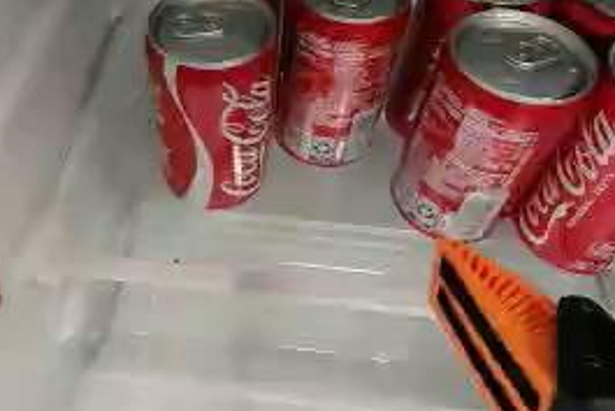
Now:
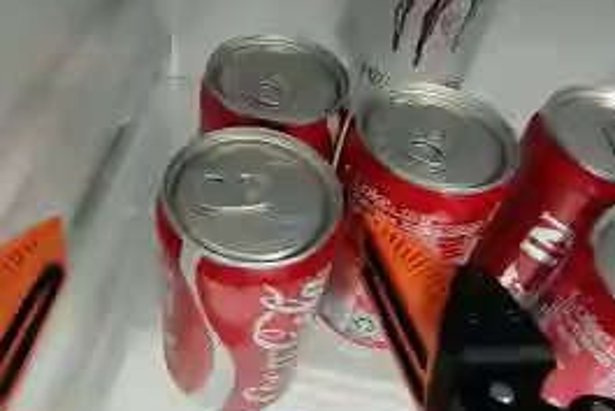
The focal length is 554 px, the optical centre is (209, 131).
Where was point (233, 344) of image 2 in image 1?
[207, 139]
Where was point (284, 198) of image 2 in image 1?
[236, 27]
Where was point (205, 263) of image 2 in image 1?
[180, 69]
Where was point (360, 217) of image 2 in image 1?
[297, 46]
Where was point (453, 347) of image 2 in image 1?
moved
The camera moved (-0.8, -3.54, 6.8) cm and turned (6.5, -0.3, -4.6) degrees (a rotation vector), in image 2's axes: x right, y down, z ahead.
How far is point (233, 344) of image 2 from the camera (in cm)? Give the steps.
Same point in image 1: (207, 139)
Lens distortion: small
With the camera's turn undone = (207, 139) rotated by (-6.5, 0.3, 4.6) degrees = (207, 202)
Parallax in y = 202 - 344 = -142 px
Pixels from centre = 202 - 131 = 71 px
Depth = (focal length × move down - pixels from centre × move ahead) / parallax = (554 × (-3.54) - 71 × 6.8) / (-142) = (-1961.16 - 482.8) / (-142) = -2443.96 / (-142) = 17.2 cm
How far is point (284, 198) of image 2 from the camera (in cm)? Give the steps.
Same point in image 1: (236, 27)
Lens distortion: small
With the camera's turn undone = (236, 27) rotated by (-6.5, 0.3, 4.6) degrees = (244, 93)
Parallax in y = 93 - 198 = -105 px
Pixels from centre = 93 - 131 = -38 px
Depth = (focal length × move down - pixels from centre × move ahead) / parallax = (554 × (-3.54) - (-38) × 6.8) / (-105) = (-1961.16 - (-258.4)) / (-105) = -1702.76 / (-105) = 16.2 cm
